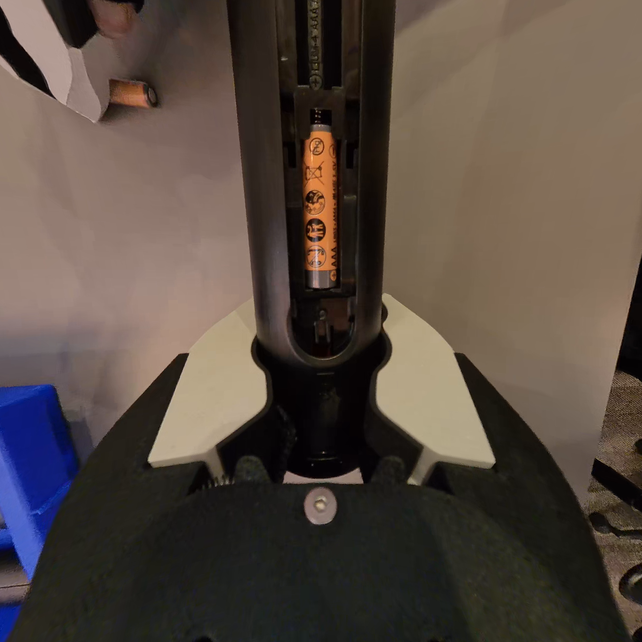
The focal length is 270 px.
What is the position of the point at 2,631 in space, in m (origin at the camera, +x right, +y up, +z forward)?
(-0.241, -0.235, 0.204)

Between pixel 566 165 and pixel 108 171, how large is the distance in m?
0.270

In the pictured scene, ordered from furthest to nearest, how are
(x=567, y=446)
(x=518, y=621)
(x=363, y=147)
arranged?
(x=567, y=446) → (x=363, y=147) → (x=518, y=621)

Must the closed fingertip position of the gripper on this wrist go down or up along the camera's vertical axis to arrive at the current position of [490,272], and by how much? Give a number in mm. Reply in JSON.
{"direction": "up", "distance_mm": 21}

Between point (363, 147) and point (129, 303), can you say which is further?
point (129, 303)

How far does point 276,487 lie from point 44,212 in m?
0.211

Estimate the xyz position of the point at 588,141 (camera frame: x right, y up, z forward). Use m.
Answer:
(0.157, 0.105, 0.159)

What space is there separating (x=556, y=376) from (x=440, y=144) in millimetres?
178

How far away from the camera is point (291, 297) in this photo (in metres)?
0.083

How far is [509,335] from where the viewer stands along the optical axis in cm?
18.6

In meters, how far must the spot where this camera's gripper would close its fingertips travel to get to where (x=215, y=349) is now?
0.066

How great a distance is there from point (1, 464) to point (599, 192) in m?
0.370

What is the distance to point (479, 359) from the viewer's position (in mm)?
190

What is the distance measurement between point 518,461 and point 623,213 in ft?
0.678

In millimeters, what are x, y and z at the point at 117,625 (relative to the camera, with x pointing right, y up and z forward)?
(-28, -42, 37)

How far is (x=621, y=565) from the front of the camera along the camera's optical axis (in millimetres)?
1206

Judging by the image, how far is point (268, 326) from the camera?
3.37 inches

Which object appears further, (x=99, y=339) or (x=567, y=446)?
(x=567, y=446)

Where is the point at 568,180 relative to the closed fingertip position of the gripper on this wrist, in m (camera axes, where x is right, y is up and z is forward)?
(0.150, 0.075, 0.020)

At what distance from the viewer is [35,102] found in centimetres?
14.6

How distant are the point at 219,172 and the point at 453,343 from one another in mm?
185

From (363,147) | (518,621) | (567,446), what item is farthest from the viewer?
(567,446)

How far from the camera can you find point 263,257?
0.263 ft

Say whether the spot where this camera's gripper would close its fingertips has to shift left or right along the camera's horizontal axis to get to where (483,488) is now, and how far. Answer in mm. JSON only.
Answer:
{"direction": "right", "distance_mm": 32}

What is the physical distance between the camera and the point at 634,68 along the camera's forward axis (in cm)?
15.0

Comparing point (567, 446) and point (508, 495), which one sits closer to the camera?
point (508, 495)

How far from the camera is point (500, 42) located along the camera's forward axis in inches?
5.74
